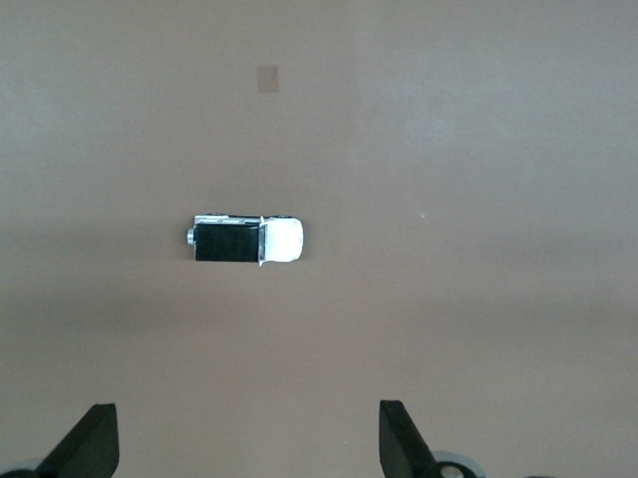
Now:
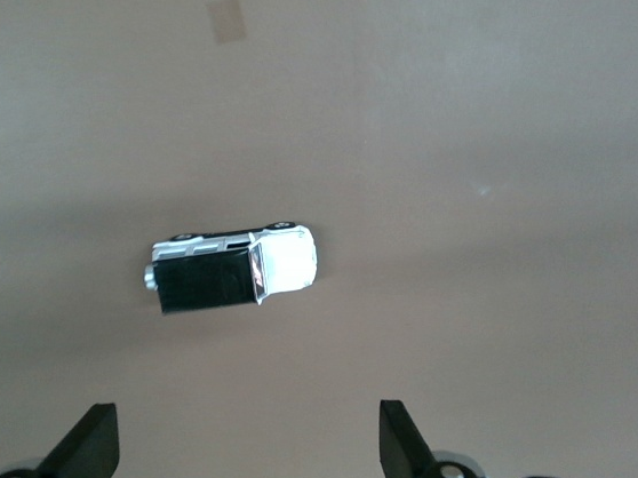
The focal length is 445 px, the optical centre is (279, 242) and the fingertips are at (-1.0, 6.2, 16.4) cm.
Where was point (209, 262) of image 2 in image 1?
[233, 230]
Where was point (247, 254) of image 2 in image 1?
[257, 229]
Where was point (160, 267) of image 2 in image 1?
[200, 228]
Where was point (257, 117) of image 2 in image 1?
[277, 143]
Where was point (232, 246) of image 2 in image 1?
[248, 223]
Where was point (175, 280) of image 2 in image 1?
[208, 238]
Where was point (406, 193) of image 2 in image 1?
[370, 208]
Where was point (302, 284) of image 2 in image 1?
[290, 258]
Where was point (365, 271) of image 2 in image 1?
[335, 258]
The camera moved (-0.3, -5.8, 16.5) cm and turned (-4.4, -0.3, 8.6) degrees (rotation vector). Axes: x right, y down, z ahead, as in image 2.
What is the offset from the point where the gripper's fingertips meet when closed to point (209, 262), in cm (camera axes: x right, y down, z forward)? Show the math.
In image 1: (233, 230)
Lens distortion: small
With the camera's turn undone = (233, 230) rotated by (4.4, 0.3, -8.6) degrees = (231, 203)
Shift in y = 203 − 262 = -59 px
Pixels from centre = 203 − 242 = -39 px
Depth = (focal length × move down − pixels from centre × move ahead) ÷ shift = (445 × (-5.8) − (-39) × 16.5) ÷ (-59) = (-2581 − (-643.5)) ÷ (-59) = -1937.5 ÷ (-59) = 32.8 cm
Right of the camera = (x − centre x) × depth ÷ focal length = (209 − 279) × 32.8 ÷ 445 = -5.2 cm
Down from the camera = (y − centre y) × depth ÷ focal length = (262 − 242) × 32.8 ÷ 445 = 1.5 cm
From the fingertips = (right, down, depth) − fingertips = (-5.2, 1.5, 32.8) − (-1.0, 6.2, 16.4) = (-4.2, -4.7, 16.4) cm
Would the fingertips close on that exact spot? no
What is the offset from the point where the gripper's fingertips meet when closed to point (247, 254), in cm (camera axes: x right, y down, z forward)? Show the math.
In image 1: (257, 229)
Lens distortion: small
With the camera's turn undone = (257, 229) rotated by (4.4, 0.3, -8.6) degrees = (255, 198)
Shift in y = 198 − 254 = -56 px
Pixels from centre = 198 − 242 = -44 px
Depth = (focal length × move down − pixels from centre × move ahead) ÷ shift = (445 × (-5.8) − (-44) × 16.5) ÷ (-56) = (-2581 − (-726)) ÷ (-56) = -1855 ÷ (-56) = 33.1 cm
Right of the camera = (x − centre x) × depth ÷ focal length = (247 − 279) × 33.1 ÷ 445 = -2.4 cm
Down from the camera = (y − centre y) × depth ÷ focal length = (254 − 242) × 33.1 ÷ 445 = 0.9 cm
From the fingertips = (right, down, depth) − fingertips = (-2.4, 0.9, 33.1) − (-1.0, 6.2, 16.4) = (-1.4, -5.3, 16.7) cm
Would the fingertips close on that exact spot? no
